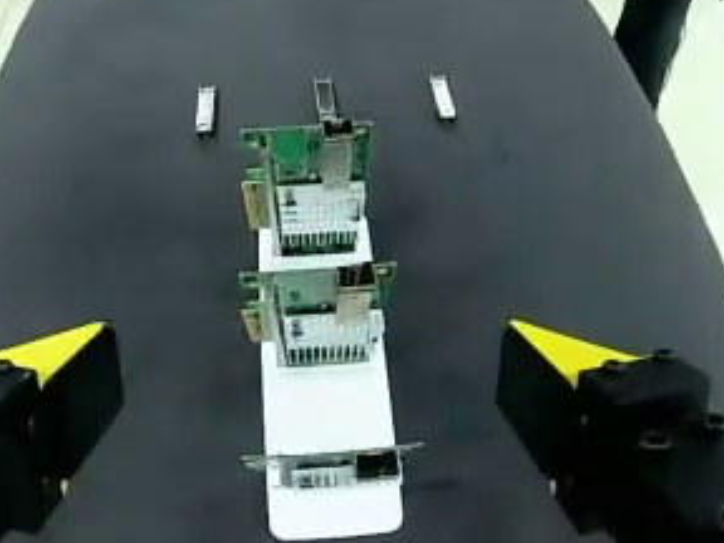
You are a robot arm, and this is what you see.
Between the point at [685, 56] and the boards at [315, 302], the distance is 202.9 cm.
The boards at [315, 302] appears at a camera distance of 24.2 cm.
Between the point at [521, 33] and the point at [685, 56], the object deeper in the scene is the point at [685, 56].
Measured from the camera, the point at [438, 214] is 40.0 cm away.
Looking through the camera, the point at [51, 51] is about 45.8 cm away.
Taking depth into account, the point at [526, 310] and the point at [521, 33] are 30.2 cm apart.
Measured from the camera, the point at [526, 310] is 37.0 cm away.
